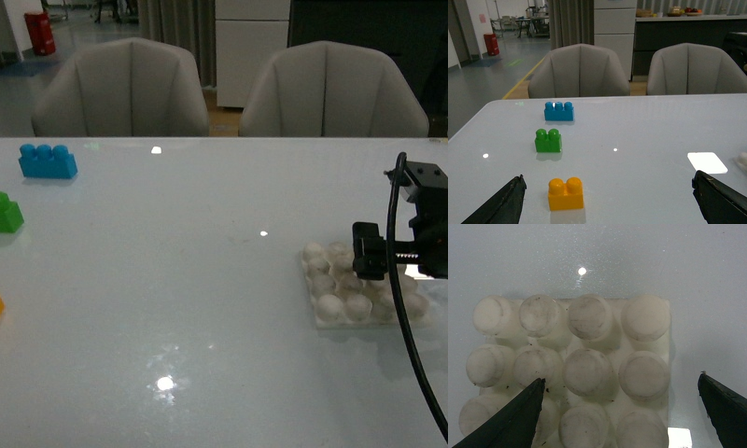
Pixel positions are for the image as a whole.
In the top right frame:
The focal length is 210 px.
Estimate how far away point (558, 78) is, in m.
1.001
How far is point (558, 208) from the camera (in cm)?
38.5
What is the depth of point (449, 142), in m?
0.620
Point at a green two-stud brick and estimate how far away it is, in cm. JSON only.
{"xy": [548, 141], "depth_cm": 53.4}
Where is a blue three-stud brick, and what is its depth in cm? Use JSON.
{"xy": [558, 111], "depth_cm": 69.3}
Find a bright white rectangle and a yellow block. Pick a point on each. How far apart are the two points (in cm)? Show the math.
Bright white rectangle: pixel (707, 162), depth ≈ 49.2 cm
Yellow block: pixel (566, 193), depth ≈ 37.4 cm
Offset across the image ≈ 32.6 cm
Depth offset = 49.2 − 37.4 = 11.8 cm
Straight-line distance = √(offset across the image² + depth offset²) = √(32.6² + 11.8²) = 34.7 cm
